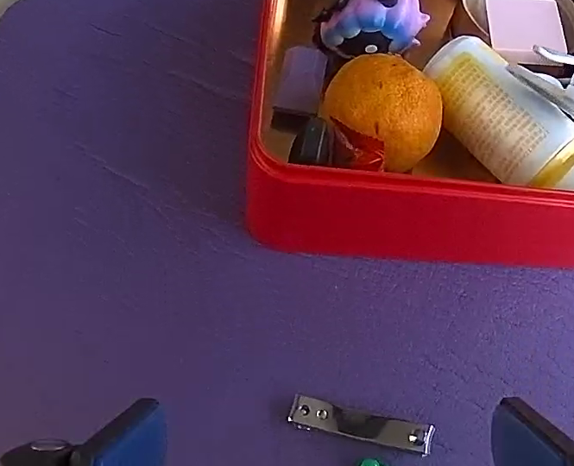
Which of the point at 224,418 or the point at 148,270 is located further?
the point at 148,270

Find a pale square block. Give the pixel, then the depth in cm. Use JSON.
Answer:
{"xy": [524, 22], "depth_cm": 31.8}

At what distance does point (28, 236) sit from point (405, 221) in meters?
0.169

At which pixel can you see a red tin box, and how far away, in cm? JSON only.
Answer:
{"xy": [442, 224], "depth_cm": 26.1}

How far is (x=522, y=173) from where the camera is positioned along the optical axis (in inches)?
10.75

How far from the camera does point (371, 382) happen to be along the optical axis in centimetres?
26.2

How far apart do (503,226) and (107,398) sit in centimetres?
17.8

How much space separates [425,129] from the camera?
26.8 centimetres

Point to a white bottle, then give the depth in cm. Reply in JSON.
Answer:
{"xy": [520, 125], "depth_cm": 27.1}

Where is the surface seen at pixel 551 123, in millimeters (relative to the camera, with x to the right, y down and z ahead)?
(117, -49, 268)

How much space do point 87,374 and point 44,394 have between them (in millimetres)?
21

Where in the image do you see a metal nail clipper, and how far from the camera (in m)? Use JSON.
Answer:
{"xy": [360, 425], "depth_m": 0.245}

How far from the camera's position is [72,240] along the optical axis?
283mm

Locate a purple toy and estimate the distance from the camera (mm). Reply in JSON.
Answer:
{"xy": [381, 9], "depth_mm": 290}

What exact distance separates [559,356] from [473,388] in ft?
0.153

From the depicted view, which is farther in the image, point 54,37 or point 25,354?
point 54,37

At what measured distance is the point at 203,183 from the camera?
0.990 feet

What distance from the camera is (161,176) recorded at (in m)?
0.302

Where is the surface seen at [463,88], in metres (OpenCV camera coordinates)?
(0.080, -0.066, 0.282)

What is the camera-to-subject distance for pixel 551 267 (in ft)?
0.965

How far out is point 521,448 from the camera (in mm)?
117

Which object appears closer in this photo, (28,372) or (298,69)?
(28,372)
